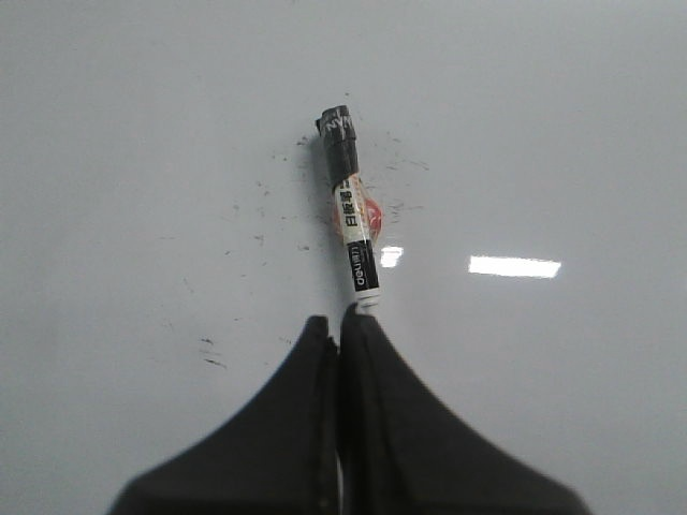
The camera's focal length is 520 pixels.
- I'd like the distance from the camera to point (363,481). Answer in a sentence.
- In this image, the depth of point (363,481) is roughly 7.5 cm.
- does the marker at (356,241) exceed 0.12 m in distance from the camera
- Yes
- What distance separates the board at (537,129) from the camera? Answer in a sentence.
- The camera is separated from the board at (537,129) by 33.4 cm.
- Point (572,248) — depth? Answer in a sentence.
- Point (572,248) has a depth from the camera of 32.7 cm.
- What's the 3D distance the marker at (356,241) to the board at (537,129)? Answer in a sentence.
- A string stretched from the marker at (356,241) to the board at (537,129) would measure 14.0 cm.
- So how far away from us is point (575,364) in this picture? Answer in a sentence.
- Point (575,364) lies at roughly 32.0 cm from the camera.
